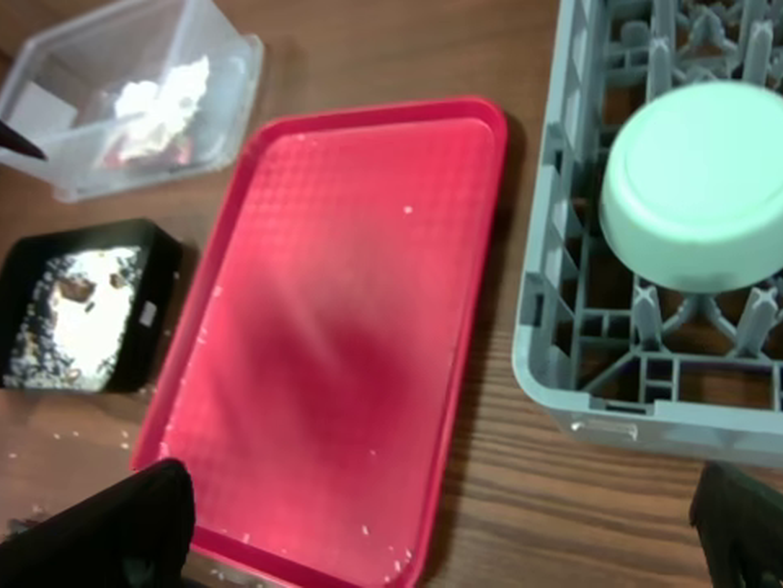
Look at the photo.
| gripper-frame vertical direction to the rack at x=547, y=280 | down |
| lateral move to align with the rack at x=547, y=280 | right: 0.056 m |
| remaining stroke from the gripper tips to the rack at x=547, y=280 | 0.198 m |
